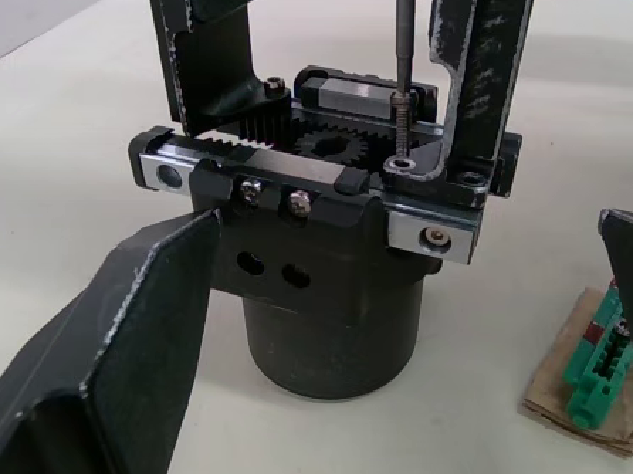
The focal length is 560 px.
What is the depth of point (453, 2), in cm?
8.5
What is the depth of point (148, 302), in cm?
6.9
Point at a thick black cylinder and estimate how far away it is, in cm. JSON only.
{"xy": [327, 358], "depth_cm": 12.8}
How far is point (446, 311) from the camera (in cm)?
16.1
